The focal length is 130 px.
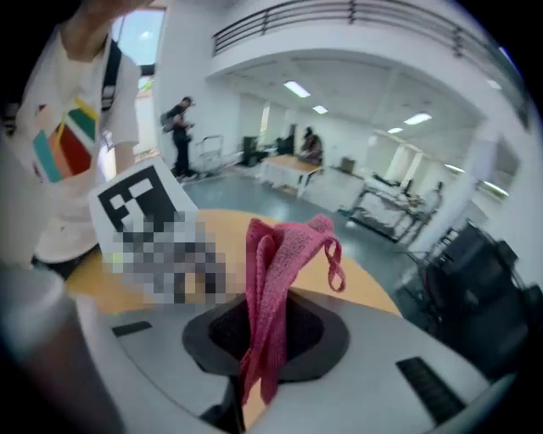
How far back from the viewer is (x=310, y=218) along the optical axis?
2.137m

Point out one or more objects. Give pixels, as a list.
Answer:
- cloth (276, 280)

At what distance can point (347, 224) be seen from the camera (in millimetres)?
2088

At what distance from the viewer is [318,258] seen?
1.059 ft

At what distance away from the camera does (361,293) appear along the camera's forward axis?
246mm

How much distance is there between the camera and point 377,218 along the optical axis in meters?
1.919

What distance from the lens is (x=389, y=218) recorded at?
177.3 cm
